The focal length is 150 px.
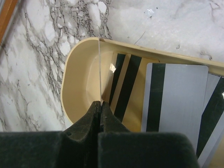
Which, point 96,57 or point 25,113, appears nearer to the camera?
point 96,57

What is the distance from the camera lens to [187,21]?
14.8cm

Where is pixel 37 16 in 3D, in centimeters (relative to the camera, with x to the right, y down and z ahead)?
(-13.0, -11.6, 25.7)

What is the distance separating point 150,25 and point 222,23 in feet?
0.209

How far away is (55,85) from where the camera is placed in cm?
24.7

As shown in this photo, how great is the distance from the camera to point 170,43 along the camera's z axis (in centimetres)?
15.7

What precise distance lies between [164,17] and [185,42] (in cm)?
3.4

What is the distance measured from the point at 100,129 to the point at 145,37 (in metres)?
0.123

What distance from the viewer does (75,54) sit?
169mm

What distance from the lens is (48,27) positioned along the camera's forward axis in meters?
0.244

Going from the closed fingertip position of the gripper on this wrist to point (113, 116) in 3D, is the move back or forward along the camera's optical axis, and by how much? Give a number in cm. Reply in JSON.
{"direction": "back", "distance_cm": 4.8}

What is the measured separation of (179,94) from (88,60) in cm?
11.0

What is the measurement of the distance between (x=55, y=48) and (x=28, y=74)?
8.9 centimetres

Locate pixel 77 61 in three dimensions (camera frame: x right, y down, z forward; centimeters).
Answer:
(-4.0, -2.7, 17.8)

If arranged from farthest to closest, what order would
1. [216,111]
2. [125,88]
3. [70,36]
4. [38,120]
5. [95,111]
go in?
1. [38,120]
2. [70,36]
3. [125,88]
4. [216,111]
5. [95,111]

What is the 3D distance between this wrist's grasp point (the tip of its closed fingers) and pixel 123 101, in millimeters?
36

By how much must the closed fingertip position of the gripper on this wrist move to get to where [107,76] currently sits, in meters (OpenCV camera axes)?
(0.005, -0.029, 0.038)

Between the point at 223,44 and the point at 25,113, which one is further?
the point at 25,113

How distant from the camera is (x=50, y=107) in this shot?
25.8 cm

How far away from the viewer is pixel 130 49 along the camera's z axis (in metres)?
0.157

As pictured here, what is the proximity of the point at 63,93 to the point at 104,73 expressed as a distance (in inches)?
2.14

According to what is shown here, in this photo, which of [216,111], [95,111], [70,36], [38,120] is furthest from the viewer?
[38,120]

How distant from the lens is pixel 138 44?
0.173 m

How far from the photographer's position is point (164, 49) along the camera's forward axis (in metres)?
0.160

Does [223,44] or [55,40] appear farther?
[55,40]

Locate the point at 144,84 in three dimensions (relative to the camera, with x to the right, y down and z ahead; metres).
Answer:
(0.034, 0.001, 0.162)

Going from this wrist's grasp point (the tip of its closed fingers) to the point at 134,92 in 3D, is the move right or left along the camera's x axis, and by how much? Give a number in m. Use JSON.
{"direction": "right", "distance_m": 0.034}
